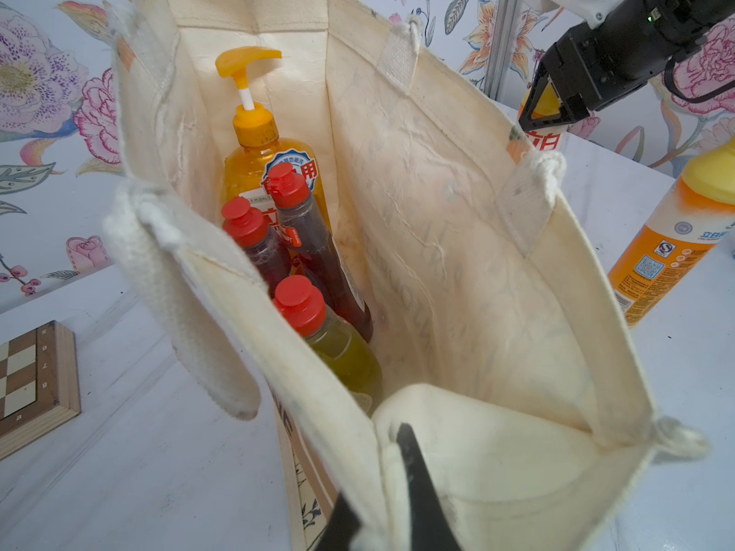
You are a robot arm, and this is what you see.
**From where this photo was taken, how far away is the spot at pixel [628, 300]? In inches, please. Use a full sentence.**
As far as I can tell, the spot at pixel [628, 300] is 12.4 in from the camera.

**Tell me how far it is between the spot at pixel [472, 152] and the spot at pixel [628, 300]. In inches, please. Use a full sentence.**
The estimated distance from the spot at pixel [628, 300] to the spot at pixel [472, 152] is 11.2 in.

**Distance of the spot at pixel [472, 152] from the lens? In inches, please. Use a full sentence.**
The spot at pixel [472, 152] is at a depth of 6.5 in.

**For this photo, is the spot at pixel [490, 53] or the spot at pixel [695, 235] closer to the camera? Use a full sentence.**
Comparing the spot at pixel [490, 53] with the spot at pixel [695, 235], the nearer to the camera is the spot at pixel [695, 235].

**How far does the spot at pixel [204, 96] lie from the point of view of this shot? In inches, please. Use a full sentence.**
The distance from the camera to the spot at pixel [204, 96] is 10.2 in.

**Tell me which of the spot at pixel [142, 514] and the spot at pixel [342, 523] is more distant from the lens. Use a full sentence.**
Looking at the spot at pixel [142, 514] and the spot at pixel [342, 523], the one further back is the spot at pixel [142, 514].

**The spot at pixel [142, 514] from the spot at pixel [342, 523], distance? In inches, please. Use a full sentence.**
Between the spot at pixel [142, 514] and the spot at pixel [342, 523], the distance is 13.8 in.

